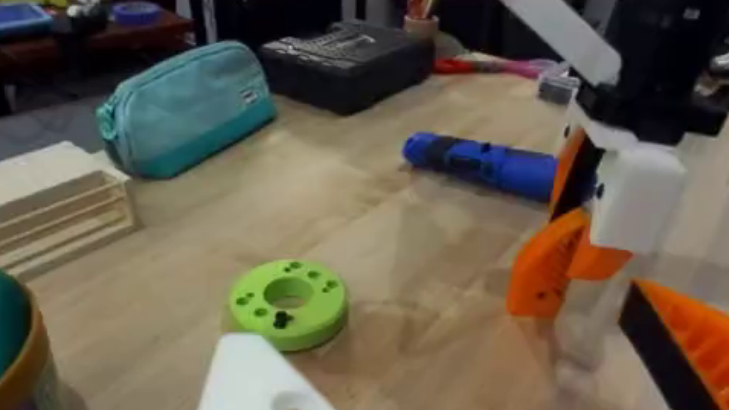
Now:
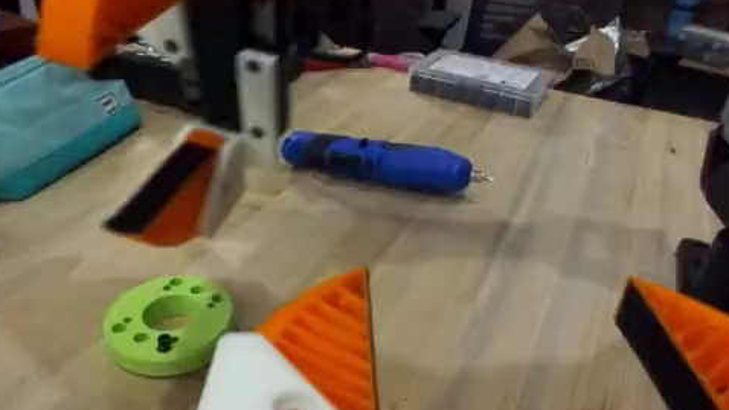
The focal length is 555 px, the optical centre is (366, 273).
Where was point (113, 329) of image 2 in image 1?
[237, 302]
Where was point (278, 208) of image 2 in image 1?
[395, 205]
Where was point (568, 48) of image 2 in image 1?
[718, 60]
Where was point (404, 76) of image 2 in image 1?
[534, 84]
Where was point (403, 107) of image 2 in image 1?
[529, 114]
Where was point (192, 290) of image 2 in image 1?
[309, 274]
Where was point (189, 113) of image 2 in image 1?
[320, 108]
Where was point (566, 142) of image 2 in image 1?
[706, 161]
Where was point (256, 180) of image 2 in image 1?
[376, 178]
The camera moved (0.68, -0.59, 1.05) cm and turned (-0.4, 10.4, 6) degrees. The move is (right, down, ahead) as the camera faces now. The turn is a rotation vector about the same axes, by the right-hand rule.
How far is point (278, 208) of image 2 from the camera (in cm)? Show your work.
Match in image 1: (395, 205)
Lens distortion: small
Corrected for the turn = (395, 205) rotated by (0.4, -10.4, -6) degrees = (286, 203)
Shift in x = 286 − 278 = 8 px, too small to triangulate
Depth ≈ 55.2 cm
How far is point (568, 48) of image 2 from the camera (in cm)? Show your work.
Match in image 1: (718, 60)
Lens distortion: small
Corrected for the turn = (718, 60) rotated by (0.4, -10.4, -6) degrees = (570, 46)
Shift in x = 570 − 568 = 2 px, too small to triangulate
Depth ≈ 149.0 cm
